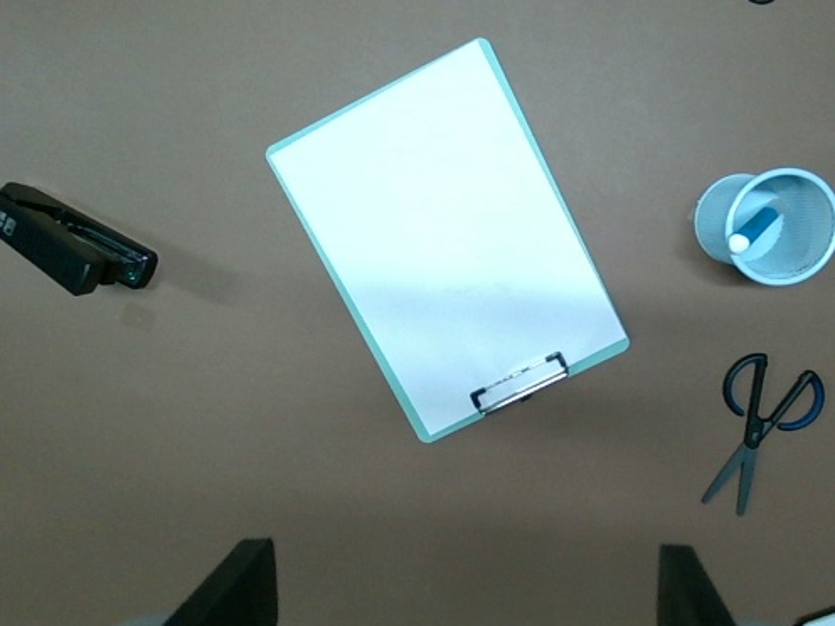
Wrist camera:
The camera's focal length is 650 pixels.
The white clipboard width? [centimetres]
22.0 cm
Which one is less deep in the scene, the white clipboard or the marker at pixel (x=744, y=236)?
The marker
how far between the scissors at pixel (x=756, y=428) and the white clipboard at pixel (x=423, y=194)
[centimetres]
38.5 cm
